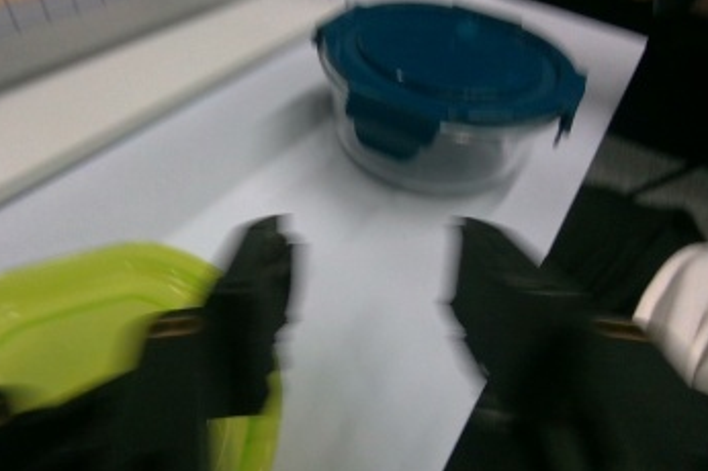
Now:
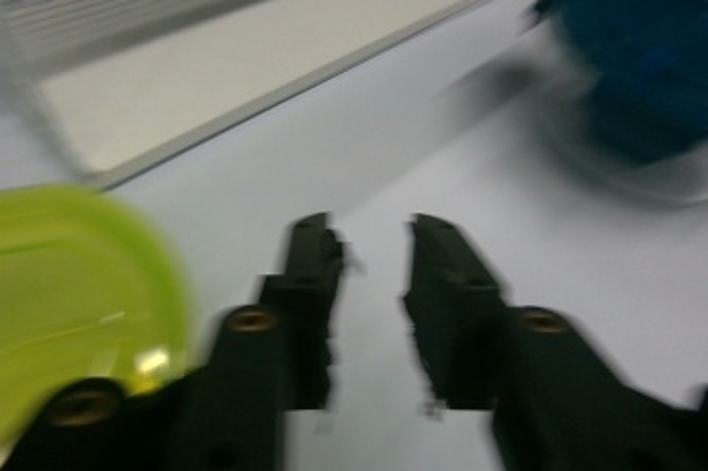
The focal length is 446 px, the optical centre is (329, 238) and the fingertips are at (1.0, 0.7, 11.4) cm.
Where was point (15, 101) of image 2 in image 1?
out of view
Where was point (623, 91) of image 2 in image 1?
[368, 101]
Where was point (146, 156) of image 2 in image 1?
out of view
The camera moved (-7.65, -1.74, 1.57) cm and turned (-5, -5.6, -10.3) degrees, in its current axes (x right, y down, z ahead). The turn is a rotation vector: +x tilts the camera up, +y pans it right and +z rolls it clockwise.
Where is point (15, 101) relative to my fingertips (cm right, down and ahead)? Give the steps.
Same point in image 1: out of view, so can't triangulate
Depth by eye: about 23.2 cm
Right of the camera: about -16.6 cm
Down from the camera: about -7.2 cm
Offset = (right, down, depth) - fingertips = (-16.6, -7.2, 23.2) - (1.0, 0.7, 11.4) = (-17.6, -7.9, 11.8) cm
Between the fingers? no
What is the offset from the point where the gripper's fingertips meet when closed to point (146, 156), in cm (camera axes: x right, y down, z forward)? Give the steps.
Same point in image 1: out of view, so can't triangulate
Depth by eye: about 22.0 cm
Right of the camera = (x - centre x) * depth / focal length = (146 - 329) * 22.0 / 446 = -9.0 cm
Down from the camera = (y - centre y) * depth / focal length = (156 - 238) * 22.0 / 446 = -4.0 cm
Offset = (right, down, depth) - fingertips = (-9.0, -4.0, 22.0) - (1.0, 0.7, 11.4) = (-10.0, -4.7, 10.6) cm
Between the fingers? no
